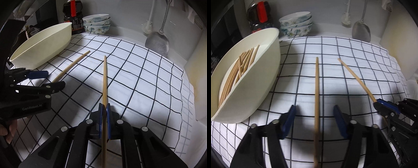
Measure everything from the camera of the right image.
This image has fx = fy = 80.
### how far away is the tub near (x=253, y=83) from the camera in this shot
Approx. 3.1 inches.

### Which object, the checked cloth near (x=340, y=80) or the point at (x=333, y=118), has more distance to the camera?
The checked cloth near (x=340, y=80).

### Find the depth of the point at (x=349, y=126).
Approx. 2.8 inches.

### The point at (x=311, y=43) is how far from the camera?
Approx. 8.3 inches.

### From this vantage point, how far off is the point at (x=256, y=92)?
Approx. 3.6 inches.

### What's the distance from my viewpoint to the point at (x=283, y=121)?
Approx. 3.0 inches.

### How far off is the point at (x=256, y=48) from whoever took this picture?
Approx. 7.9 inches.

